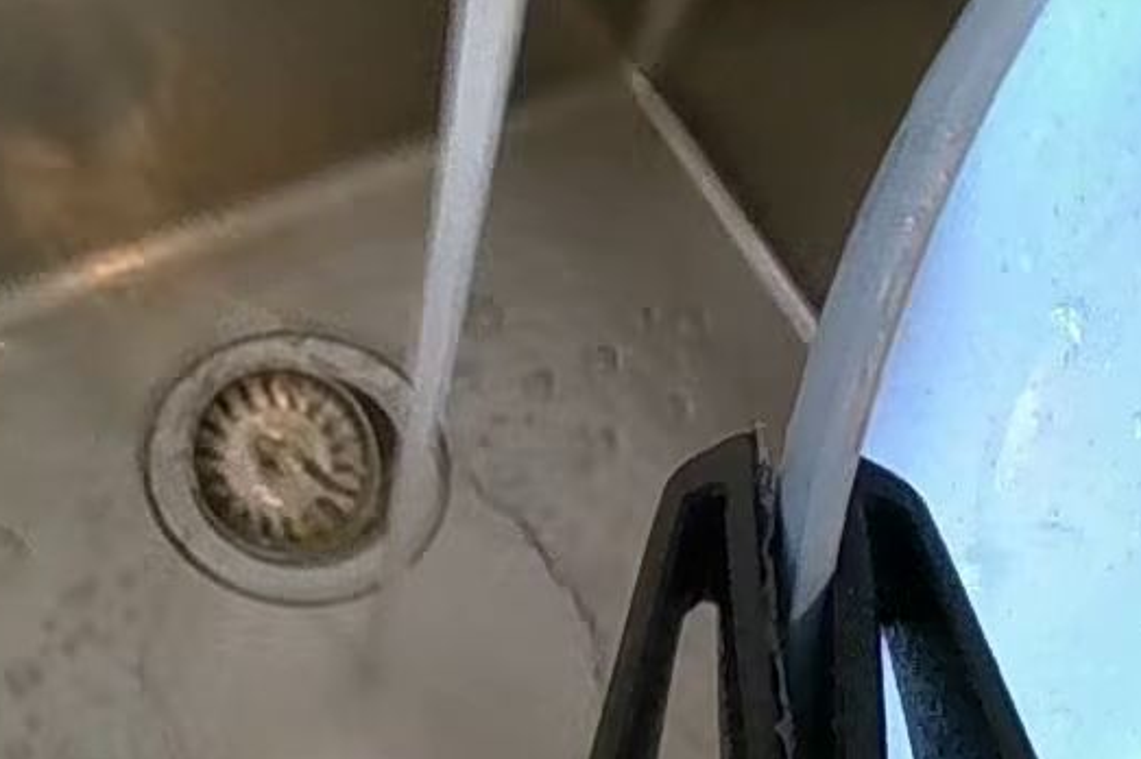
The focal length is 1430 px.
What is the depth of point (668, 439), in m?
0.631
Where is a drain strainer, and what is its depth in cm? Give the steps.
Pixel: (269, 439)
Endpoints: (150, 448), (392, 481)
Size in pixels = √((392 - 150)² + (481 - 448)²) = 244 px
Actual size ≈ 9.6 cm
Depth = focal length × actual size / size in pixels = 1430 × 9.6 / 244 = 56.3 cm
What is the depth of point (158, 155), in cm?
54.2
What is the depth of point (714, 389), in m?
0.648
